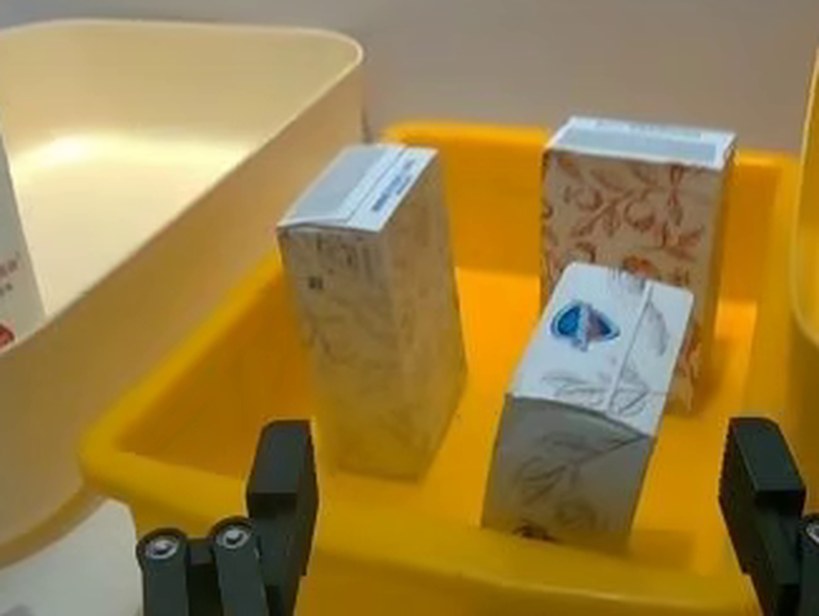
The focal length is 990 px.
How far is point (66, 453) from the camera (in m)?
0.325
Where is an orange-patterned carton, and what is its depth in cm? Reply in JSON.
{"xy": [634, 192], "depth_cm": 33.4}
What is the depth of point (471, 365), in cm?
40.3
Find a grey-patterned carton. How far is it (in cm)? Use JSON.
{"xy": [584, 411], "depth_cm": 21.5}
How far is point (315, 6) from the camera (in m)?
0.547
